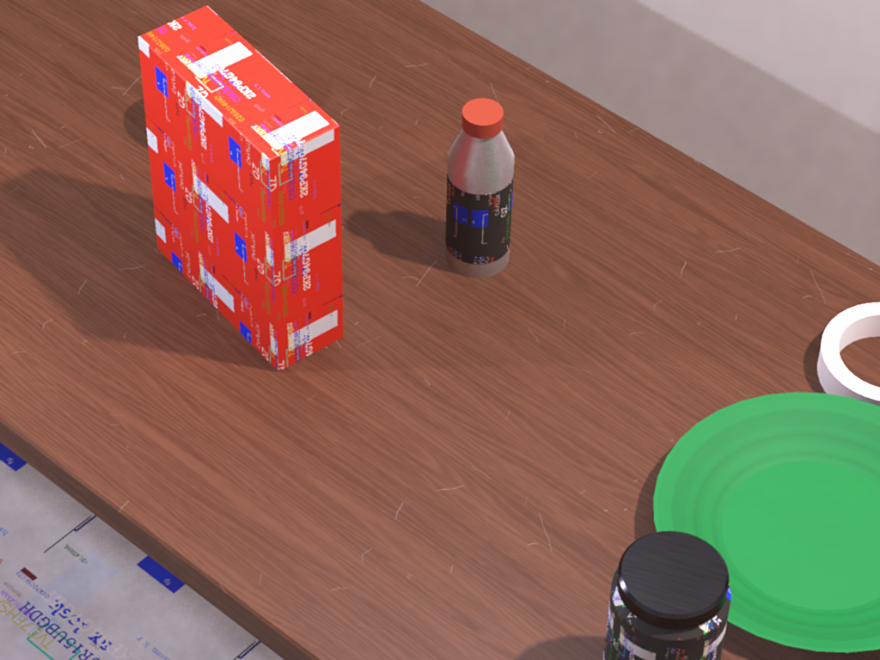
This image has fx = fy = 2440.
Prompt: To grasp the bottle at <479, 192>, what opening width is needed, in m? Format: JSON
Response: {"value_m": 0.05}

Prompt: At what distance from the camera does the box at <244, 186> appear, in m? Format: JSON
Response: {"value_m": 1.69}

